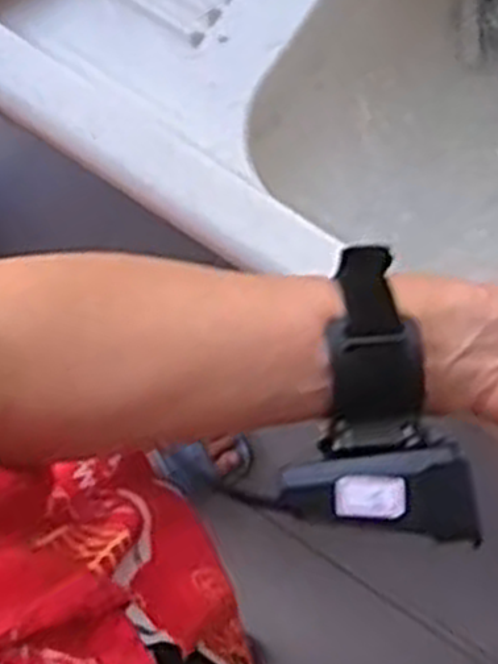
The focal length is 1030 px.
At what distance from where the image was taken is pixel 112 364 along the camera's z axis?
382 mm

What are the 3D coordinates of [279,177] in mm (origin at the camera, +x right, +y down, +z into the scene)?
(21, -104, 688)

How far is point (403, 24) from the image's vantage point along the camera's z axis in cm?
72.9

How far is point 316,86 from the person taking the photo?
703 mm

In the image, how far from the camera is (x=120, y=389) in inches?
15.08

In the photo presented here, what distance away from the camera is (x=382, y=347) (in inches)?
15.92

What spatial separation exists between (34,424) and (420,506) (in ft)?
0.492

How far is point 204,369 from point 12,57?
0.297 metres

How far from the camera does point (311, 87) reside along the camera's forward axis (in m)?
0.702

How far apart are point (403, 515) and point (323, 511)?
3.2 cm

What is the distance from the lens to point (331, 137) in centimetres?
71.4

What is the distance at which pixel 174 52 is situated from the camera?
61.0 centimetres

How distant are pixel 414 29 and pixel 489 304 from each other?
38.0cm

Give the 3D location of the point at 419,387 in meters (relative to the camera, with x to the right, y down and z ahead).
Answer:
(0.065, 0.020, 0.411)

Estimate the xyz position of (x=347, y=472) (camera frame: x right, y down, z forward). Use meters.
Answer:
(0.038, 0.053, 0.418)

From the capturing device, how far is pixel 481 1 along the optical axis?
755 mm

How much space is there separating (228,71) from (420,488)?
11.96 inches

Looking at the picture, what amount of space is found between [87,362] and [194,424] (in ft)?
0.162
